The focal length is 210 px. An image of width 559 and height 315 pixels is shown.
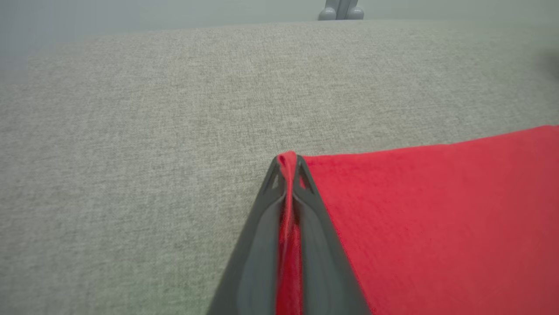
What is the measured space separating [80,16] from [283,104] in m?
0.526

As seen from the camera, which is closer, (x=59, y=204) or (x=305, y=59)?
(x=59, y=204)

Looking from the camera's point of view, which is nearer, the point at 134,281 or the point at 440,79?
the point at 134,281

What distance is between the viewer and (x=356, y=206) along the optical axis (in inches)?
3.85

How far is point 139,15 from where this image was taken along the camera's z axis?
41.4 cm

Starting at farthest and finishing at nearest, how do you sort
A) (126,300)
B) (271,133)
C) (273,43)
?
(273,43) > (271,133) > (126,300)

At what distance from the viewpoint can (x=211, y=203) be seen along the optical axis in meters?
0.100

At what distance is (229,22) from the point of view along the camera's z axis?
446 mm

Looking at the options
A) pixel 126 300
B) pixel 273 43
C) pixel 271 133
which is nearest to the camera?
pixel 126 300

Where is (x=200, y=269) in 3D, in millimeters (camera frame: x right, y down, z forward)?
(-32, 49, 86)

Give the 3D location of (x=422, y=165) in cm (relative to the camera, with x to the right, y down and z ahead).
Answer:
(7.6, 0.8, 11.2)

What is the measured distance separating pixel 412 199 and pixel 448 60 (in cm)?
13.7

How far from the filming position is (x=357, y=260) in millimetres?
86

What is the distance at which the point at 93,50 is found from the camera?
0.164 m

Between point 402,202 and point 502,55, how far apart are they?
19.0cm

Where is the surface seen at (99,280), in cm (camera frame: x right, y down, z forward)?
(-7.3, 5.3, 8.2)

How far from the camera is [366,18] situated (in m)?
0.492

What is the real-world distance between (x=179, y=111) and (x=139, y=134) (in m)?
0.025

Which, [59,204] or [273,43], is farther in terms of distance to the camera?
[273,43]

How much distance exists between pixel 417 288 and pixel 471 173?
6.9cm

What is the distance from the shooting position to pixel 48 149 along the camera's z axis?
11.3cm

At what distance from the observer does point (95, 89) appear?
0.138m
